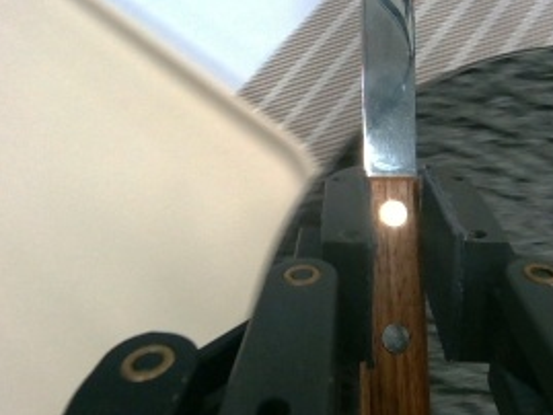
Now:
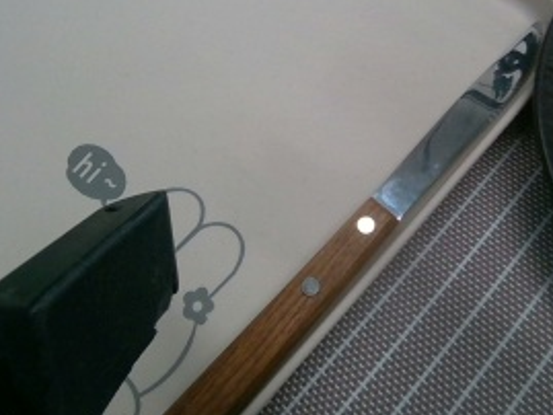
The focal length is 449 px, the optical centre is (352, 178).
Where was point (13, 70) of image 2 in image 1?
out of view
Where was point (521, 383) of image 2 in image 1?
out of view
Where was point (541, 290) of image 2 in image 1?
out of view
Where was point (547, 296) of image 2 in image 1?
out of view
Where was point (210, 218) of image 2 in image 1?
out of view
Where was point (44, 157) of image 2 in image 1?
out of view
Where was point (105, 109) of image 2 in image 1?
out of view
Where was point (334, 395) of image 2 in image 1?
out of view
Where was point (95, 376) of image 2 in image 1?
on the gripper
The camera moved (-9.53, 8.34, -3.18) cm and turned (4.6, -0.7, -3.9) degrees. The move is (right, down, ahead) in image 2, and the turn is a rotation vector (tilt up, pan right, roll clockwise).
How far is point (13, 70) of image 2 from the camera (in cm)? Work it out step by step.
Same point in image 1: out of view, so can't triangulate
Estimated depth: about 20.6 cm
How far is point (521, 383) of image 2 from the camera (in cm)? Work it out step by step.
Same point in image 1: out of view, so can't triangulate
Estimated depth: about 14.0 cm
